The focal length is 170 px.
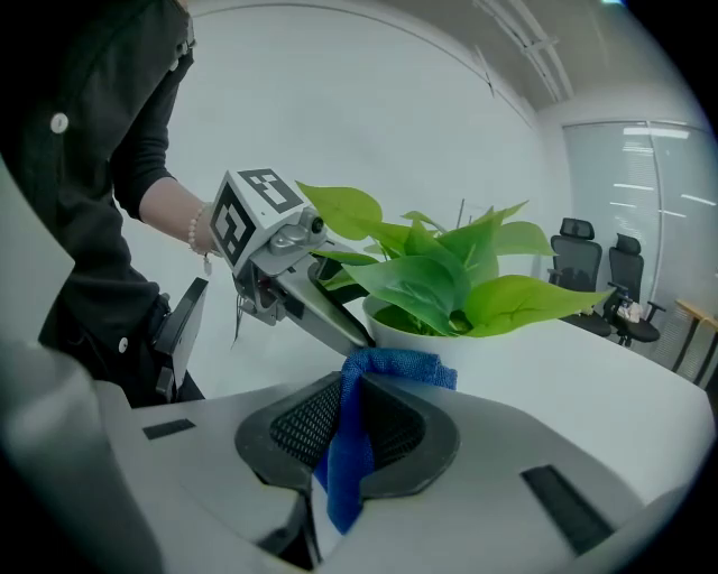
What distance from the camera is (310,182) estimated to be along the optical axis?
46.4 cm

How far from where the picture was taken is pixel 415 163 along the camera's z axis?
1.861 ft

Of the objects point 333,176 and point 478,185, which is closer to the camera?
point 333,176

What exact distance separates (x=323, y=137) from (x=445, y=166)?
21.37 inches

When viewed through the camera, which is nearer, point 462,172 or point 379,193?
point 379,193

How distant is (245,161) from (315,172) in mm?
220

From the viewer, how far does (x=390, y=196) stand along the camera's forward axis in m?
0.567

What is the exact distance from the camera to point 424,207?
63.0 cm

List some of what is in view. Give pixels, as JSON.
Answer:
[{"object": "leaves", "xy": [445, 278]}, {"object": "round white pot", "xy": [443, 336]}, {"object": "blue woven cloth", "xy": [350, 443]}]

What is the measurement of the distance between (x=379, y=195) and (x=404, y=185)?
0.120 metres

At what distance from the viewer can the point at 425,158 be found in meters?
0.578

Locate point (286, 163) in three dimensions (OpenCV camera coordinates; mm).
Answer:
(-215, -378, 425)

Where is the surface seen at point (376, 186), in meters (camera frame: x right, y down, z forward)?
(0.064, -0.353, 0.539)

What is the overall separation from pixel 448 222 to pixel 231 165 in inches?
33.55

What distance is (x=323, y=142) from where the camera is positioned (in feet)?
1.452

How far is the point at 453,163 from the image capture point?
631mm

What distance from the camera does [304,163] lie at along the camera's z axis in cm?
44.3

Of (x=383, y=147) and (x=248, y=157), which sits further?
(x=383, y=147)
